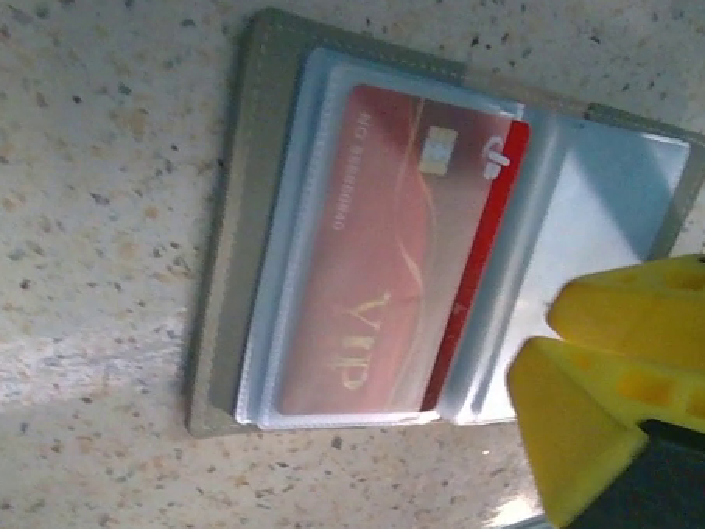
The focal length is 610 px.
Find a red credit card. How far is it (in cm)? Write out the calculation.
Location: (424, 168)
Edges: (366, 413), (441, 103)
Span in the image = √((441 - 366)² + (413 - 103)²) = 319 px
Actual span ≈ 8.5 cm
Depth = focal length · actual span / span in the image = 610 · 8.5 / 319 = 16.3 cm
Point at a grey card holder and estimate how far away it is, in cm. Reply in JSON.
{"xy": [610, 179], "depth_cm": 17.6}
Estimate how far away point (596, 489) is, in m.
0.119
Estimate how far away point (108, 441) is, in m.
0.162
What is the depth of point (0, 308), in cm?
13.8
